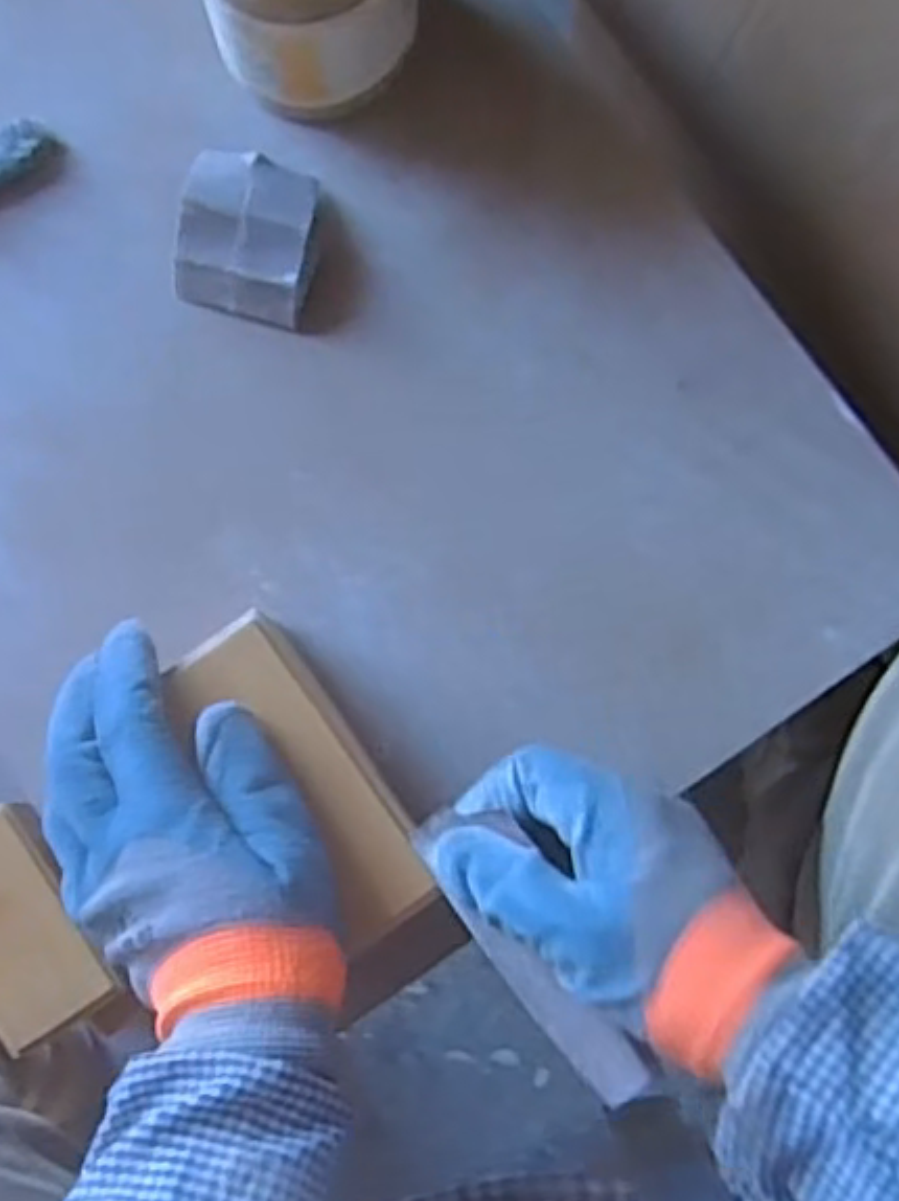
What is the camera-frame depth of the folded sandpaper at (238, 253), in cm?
51.0
